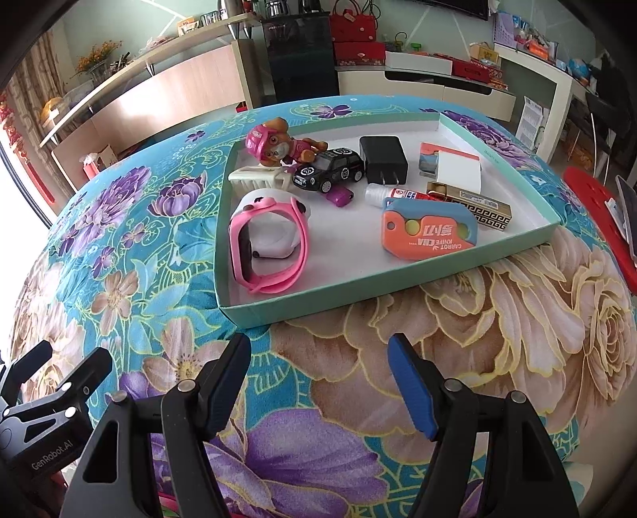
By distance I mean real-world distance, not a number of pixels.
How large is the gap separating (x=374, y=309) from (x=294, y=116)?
1.132ft

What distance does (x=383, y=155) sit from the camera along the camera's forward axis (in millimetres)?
200

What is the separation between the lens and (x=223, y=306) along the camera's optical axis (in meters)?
0.136

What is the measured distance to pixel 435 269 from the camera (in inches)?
5.60

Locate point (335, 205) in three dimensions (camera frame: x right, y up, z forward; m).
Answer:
(0.016, 0.059, 0.205)

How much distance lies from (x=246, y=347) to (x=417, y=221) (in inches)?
5.05

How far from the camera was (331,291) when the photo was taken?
0.441ft

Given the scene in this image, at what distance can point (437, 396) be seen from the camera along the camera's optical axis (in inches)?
2.65

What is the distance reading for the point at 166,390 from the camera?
5.12 inches

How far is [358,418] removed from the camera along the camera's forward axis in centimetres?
11.4

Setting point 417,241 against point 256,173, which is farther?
point 256,173

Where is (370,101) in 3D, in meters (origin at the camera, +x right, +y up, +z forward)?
(0.095, 0.306, 0.348)

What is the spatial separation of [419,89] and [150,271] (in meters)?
1.523

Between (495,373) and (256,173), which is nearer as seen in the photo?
(495,373)

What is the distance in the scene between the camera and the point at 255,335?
0.152 metres

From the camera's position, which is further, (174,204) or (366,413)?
(174,204)

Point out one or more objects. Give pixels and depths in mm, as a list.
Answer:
- mint tray (317, 297): 137 mm

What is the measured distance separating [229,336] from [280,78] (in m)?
1.302
